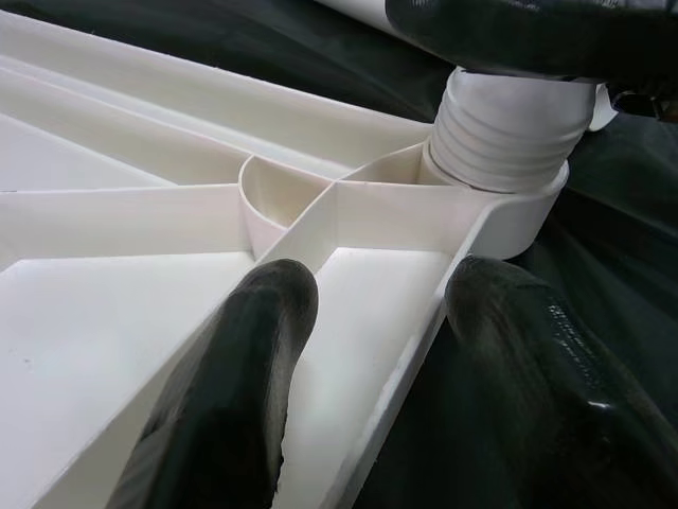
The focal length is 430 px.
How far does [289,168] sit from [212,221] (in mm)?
42

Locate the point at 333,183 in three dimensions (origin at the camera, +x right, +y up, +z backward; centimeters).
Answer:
(-0.4, 2.9, -18.1)

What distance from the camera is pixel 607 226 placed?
213 mm

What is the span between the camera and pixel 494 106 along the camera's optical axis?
146 millimetres

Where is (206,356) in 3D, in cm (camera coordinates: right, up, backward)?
(-2.0, -1.5, -6.2)

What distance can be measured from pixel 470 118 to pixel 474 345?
10.3 cm

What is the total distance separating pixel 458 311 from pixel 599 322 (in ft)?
0.385

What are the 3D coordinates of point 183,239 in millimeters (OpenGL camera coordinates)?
(-72, 7, -197)

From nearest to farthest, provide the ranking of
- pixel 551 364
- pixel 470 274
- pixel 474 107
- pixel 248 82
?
pixel 551 364
pixel 470 274
pixel 474 107
pixel 248 82

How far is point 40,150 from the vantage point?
9.89 inches

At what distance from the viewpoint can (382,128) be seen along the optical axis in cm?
21.8

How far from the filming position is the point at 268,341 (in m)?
0.066

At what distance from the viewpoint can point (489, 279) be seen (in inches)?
3.30

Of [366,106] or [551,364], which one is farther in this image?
[366,106]

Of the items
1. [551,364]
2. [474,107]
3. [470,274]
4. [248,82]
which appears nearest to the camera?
[551,364]

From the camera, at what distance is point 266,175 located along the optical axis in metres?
0.197

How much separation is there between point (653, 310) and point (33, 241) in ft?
0.901

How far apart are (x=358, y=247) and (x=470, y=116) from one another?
7.1 cm

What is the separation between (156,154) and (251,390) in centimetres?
19.8

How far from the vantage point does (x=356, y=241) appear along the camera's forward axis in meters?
0.191

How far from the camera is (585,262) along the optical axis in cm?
19.9

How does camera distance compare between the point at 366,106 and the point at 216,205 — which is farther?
the point at 366,106

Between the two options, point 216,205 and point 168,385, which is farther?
point 216,205
